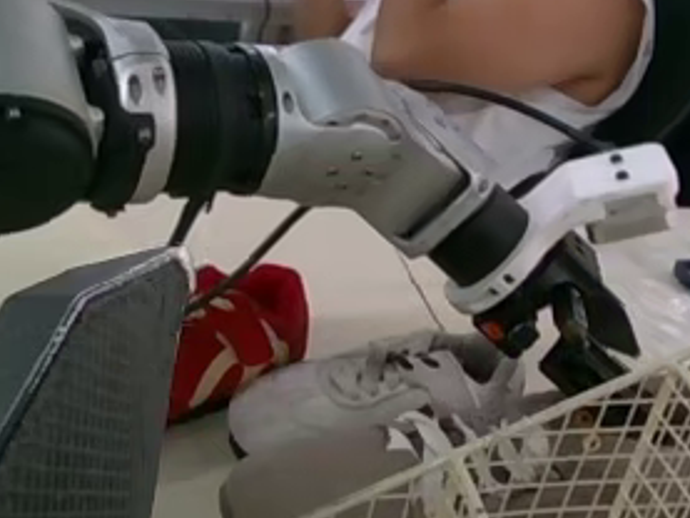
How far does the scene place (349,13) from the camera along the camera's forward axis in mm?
1327

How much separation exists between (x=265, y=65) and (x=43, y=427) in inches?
12.41

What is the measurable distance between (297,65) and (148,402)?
0.304m

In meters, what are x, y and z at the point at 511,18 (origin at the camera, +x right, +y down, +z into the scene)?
(0.177, -0.256, 1.016)

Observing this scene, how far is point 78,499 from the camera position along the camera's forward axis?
78 mm

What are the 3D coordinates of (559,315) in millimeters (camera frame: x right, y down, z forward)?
(99, 25, 443)

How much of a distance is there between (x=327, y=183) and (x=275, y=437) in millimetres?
154

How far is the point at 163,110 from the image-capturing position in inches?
13.55

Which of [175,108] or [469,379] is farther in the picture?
[469,379]

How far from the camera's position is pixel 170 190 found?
14.36 inches

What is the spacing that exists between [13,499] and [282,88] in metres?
0.318

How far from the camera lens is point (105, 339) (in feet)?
0.278

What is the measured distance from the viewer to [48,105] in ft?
1.026

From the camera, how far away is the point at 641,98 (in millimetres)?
1022

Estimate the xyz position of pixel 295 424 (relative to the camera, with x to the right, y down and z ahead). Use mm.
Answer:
(-24, 82, 494)

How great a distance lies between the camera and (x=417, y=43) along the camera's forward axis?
106.3 cm

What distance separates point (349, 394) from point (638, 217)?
0.572 feet

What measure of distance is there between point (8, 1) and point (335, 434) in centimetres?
24.0

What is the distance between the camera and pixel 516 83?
1020mm
